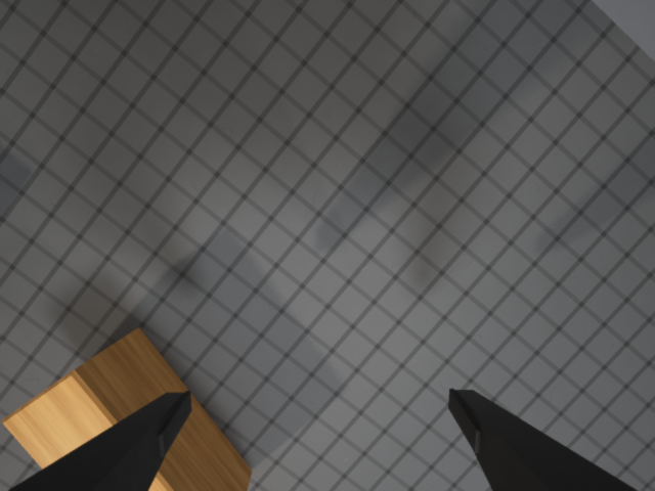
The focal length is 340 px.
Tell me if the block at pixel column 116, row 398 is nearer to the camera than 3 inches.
no

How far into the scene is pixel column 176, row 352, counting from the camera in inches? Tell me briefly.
Estimated at 7.0 inches.

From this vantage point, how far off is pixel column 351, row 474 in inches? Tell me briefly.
It's roughly 7.3 inches from the lens.

